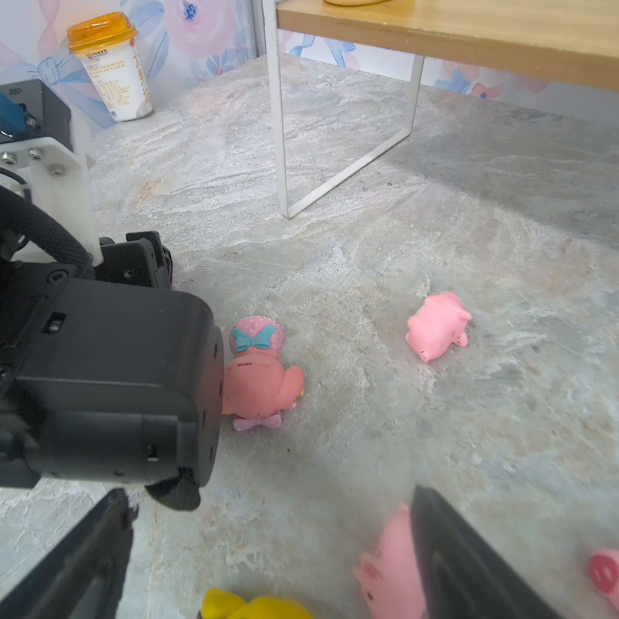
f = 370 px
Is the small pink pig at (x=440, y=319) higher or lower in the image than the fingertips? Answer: The small pink pig at (x=440, y=319) is higher in the image.
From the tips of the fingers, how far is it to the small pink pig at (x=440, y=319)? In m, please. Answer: The fingertips are 0.178 meters from the small pink pig at (x=440, y=319).
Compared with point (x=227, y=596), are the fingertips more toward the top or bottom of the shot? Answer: The fingertips are closer to the top edge than point (x=227, y=596).
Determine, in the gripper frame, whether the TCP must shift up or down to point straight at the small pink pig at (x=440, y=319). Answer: For pointing at the small pink pig at (x=440, y=319), the required vertical shift in the gripper frame is down.
